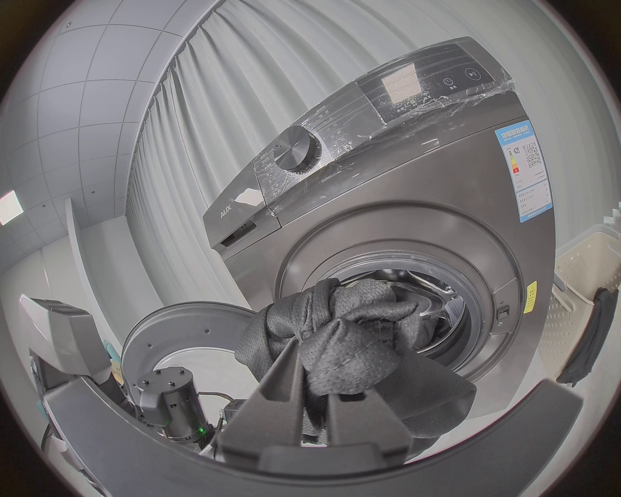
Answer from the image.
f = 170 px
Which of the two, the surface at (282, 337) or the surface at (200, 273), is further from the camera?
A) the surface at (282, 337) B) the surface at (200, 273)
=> B
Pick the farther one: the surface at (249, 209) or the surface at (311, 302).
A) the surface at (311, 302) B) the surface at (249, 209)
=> B
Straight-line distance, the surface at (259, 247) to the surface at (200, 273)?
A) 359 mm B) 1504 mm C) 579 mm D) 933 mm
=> B
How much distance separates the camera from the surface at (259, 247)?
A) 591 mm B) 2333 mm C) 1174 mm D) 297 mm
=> D
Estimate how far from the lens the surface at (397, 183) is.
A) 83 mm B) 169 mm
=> B
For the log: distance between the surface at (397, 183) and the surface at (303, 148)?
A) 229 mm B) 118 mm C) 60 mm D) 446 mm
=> B
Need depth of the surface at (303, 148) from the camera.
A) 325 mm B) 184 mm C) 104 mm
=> B
